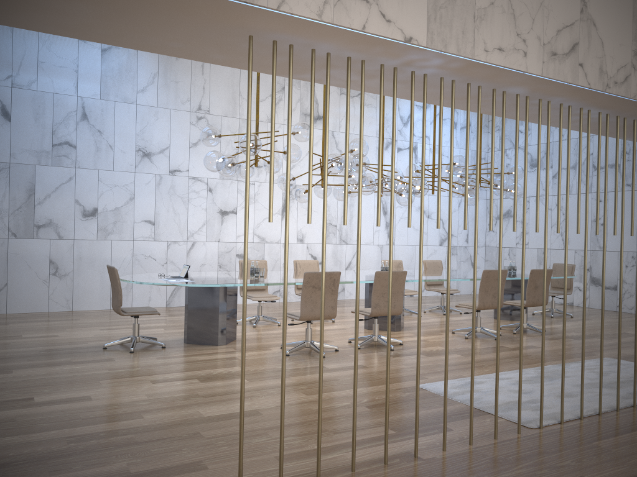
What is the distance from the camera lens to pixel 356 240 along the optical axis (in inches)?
494

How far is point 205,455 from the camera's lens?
3470 mm

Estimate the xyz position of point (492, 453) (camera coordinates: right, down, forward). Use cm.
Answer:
(114, 141, 361)

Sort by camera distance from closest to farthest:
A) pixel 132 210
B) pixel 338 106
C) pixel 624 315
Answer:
pixel 132 210 < pixel 624 315 < pixel 338 106

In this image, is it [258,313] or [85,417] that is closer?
[85,417]

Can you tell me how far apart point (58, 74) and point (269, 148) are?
408cm

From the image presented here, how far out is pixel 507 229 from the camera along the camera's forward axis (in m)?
14.0

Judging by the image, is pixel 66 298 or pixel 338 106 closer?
pixel 66 298

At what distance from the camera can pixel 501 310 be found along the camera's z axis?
9.80m

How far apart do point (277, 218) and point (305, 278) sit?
210 inches

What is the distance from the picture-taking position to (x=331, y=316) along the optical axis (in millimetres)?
6574

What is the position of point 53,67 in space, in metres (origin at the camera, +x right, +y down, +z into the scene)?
(-4.52, -2.92, 9.41)

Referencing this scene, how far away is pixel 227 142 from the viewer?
1099 centimetres

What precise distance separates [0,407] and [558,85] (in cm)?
483

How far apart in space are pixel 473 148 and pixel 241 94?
21.1 feet

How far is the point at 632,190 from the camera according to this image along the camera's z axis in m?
4.66

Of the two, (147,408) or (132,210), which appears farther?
(132,210)

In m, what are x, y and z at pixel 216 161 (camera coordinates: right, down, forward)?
(-1.28, -0.97, 6.94)

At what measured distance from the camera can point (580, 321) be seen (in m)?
9.86

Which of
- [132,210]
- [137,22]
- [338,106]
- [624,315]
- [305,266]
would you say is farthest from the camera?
[338,106]

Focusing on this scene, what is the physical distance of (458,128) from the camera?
46.1 ft

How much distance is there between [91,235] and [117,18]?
7588 millimetres

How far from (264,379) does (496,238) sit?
10.4 metres
